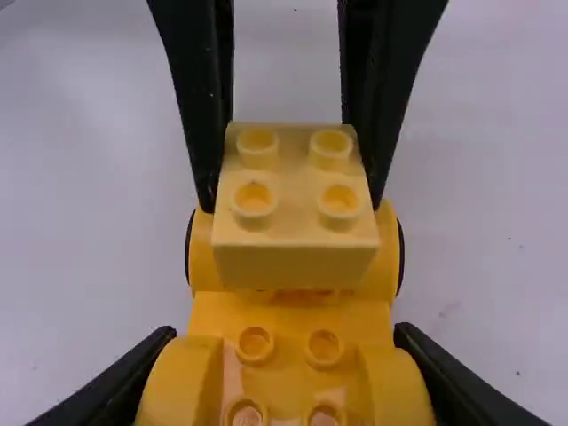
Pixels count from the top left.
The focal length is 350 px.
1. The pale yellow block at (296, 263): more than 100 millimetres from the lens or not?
No.
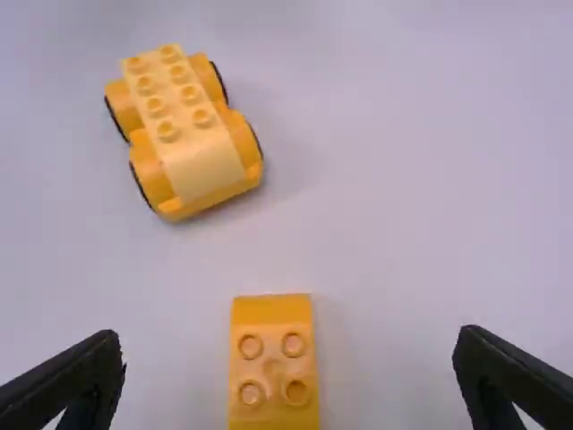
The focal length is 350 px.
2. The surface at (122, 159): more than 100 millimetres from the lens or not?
Yes.
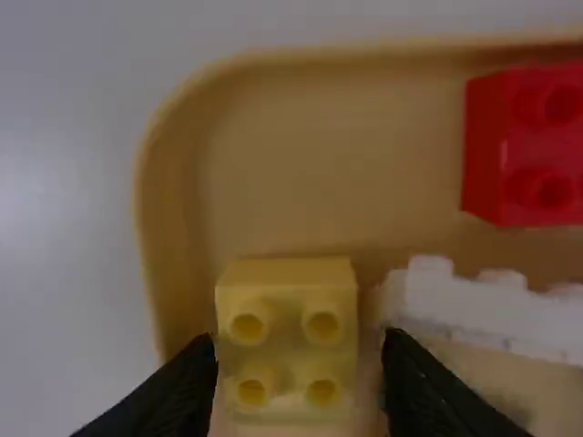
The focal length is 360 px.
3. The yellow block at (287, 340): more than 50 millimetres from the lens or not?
Yes.
